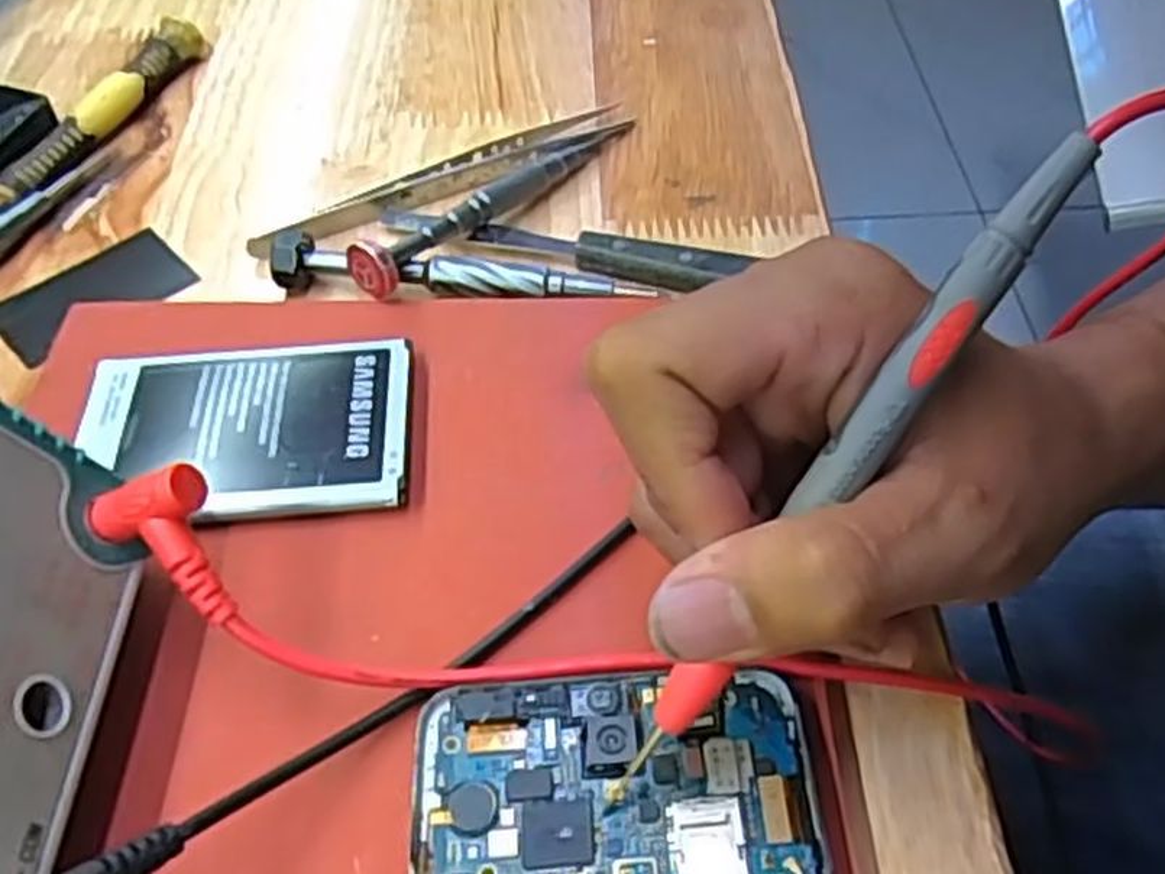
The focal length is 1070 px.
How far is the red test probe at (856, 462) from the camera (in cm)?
19.3
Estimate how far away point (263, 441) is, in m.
0.261
